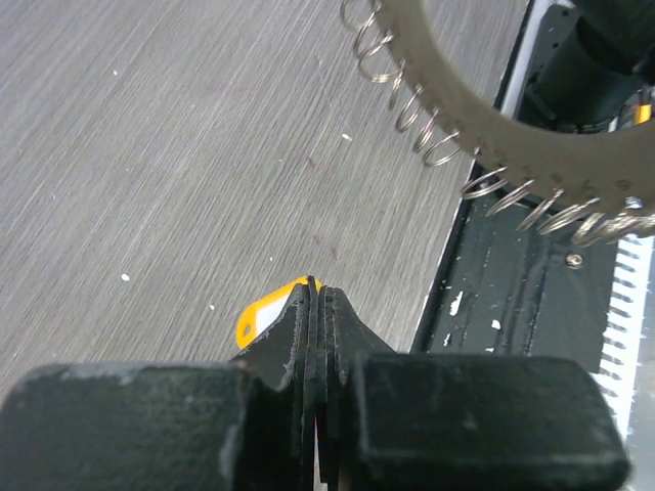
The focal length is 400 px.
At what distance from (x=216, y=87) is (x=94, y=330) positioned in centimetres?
20.0

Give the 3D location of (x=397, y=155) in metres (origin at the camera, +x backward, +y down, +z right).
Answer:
(-0.300, -0.069, 0.052)

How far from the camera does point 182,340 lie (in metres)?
0.251

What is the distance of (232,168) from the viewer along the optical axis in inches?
11.52

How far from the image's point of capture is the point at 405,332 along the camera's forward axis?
0.843 feet

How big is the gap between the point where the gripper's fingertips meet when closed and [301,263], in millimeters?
122

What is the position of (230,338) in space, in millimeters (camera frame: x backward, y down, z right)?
(-252, 57, -61)

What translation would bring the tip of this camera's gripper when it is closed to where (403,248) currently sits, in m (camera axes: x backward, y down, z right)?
(-0.127, -0.018, 0.055)

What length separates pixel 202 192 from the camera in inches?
11.22

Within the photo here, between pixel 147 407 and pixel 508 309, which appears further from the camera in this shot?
pixel 508 309

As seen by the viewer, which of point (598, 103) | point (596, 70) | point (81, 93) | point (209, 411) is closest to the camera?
point (209, 411)

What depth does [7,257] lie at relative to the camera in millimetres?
265

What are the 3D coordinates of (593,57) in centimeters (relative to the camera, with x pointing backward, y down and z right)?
(-25.1, -12.0, 16.7)

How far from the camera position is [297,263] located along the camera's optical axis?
0.885 ft

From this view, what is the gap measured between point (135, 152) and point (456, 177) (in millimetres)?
238

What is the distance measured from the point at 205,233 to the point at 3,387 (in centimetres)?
14.9

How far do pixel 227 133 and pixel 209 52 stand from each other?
8.2 cm

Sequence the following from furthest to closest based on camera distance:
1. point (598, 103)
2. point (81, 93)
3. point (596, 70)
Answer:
point (81, 93), point (598, 103), point (596, 70)

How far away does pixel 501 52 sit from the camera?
33.9 cm

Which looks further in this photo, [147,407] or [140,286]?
[140,286]

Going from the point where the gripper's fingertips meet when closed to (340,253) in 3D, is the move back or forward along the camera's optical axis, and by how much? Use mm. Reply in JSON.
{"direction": "forward", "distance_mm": 124}

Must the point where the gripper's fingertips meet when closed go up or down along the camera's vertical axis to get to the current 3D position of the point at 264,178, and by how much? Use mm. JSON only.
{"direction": "up", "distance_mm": 68}

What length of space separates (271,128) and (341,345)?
0.815ft

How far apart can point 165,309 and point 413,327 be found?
0.525 feet

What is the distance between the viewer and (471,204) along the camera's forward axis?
0.949ft

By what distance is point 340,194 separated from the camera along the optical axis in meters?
0.288

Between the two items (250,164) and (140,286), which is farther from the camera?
(250,164)
